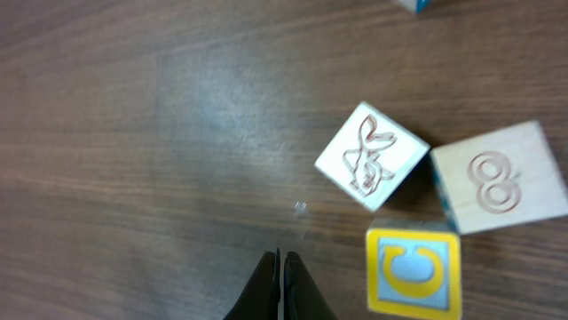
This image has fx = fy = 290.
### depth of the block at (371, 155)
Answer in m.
0.105 metres

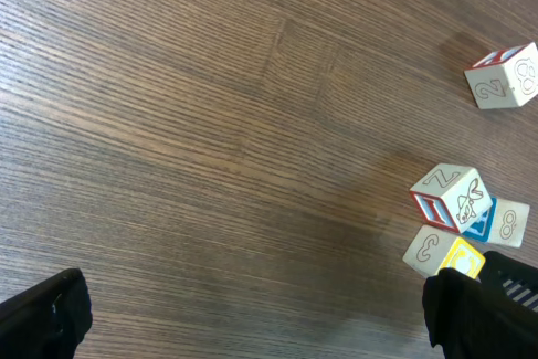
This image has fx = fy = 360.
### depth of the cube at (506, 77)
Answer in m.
0.217 metres

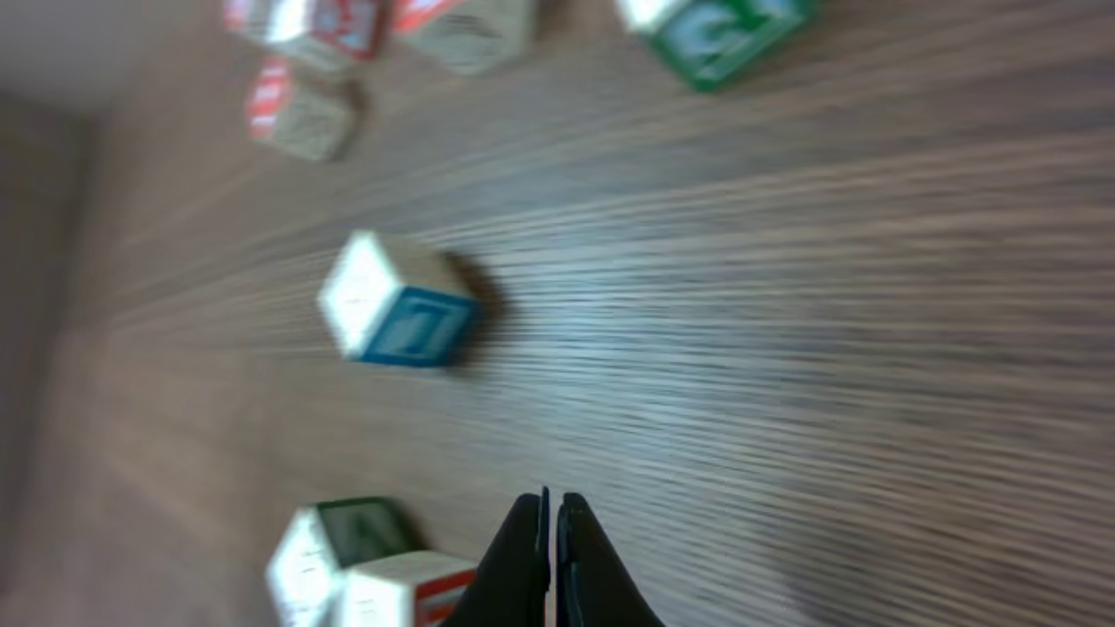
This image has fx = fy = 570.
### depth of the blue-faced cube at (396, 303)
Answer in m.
0.161 metres

